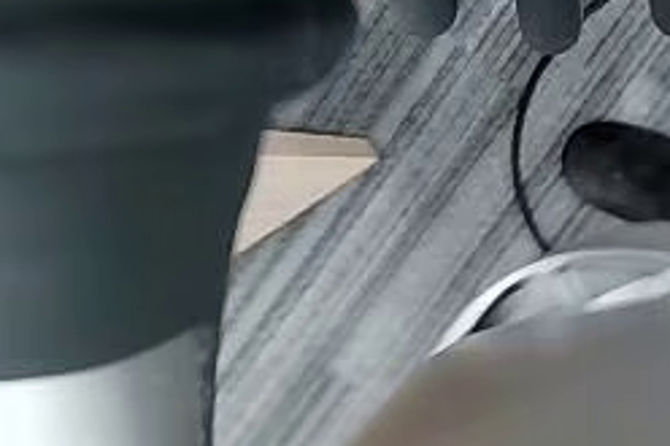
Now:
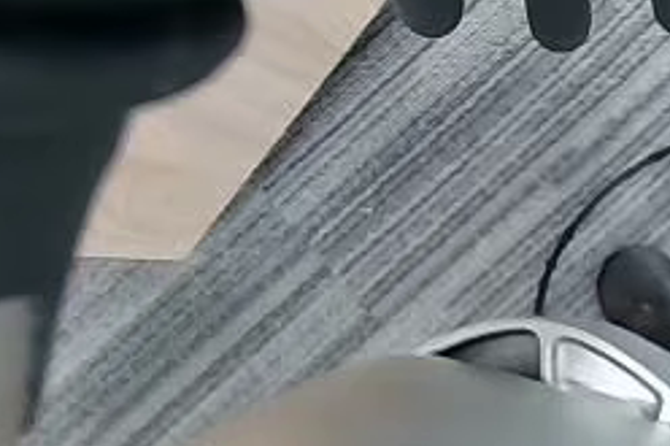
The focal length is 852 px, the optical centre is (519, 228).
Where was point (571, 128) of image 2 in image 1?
out of view
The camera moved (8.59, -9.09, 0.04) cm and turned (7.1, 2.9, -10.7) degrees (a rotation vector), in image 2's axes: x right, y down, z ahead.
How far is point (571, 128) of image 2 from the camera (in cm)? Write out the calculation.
In image 1: out of view, so can't triangulate
Depth by eye: about 63.2 cm
